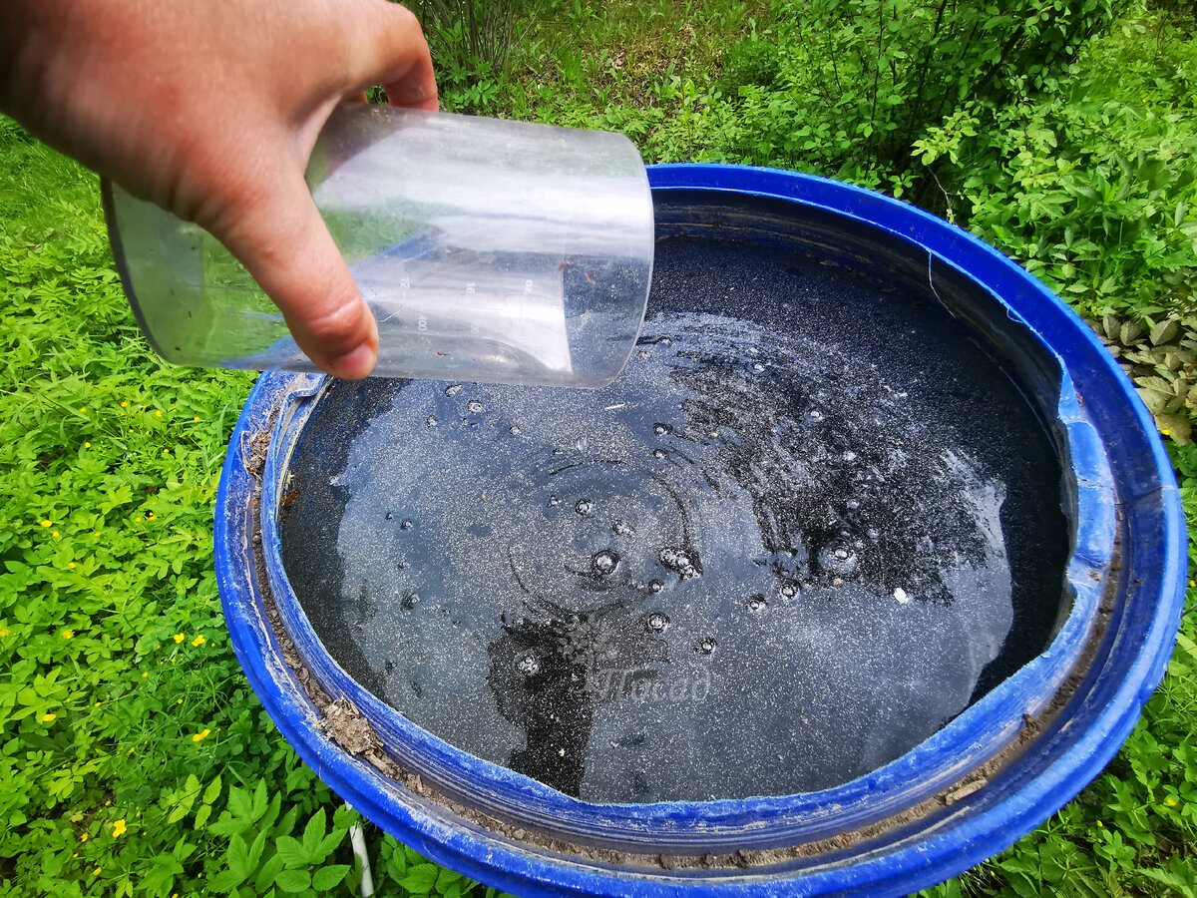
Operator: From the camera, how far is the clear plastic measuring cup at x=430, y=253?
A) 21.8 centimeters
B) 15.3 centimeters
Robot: A)
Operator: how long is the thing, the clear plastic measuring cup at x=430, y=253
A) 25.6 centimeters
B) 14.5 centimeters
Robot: B)
